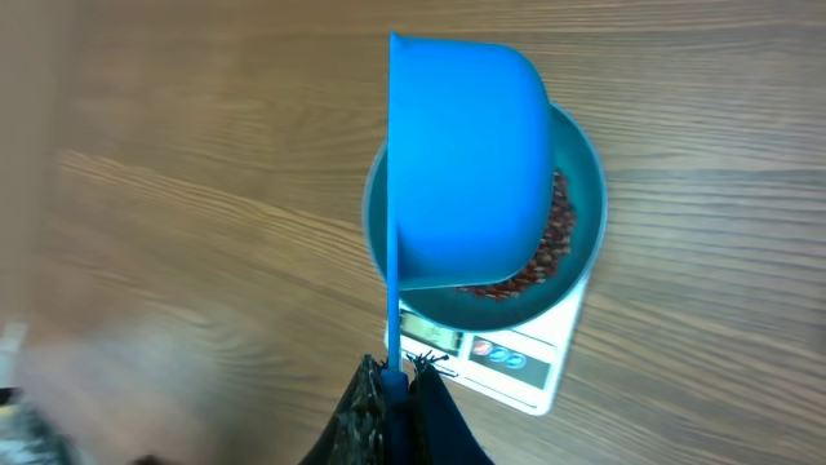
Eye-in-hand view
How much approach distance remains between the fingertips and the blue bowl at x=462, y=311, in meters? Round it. 0.18 m
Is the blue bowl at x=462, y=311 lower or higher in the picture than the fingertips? higher
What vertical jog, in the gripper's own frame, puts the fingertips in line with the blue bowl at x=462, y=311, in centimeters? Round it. 11 cm down
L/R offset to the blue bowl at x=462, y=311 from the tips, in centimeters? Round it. 4 cm right
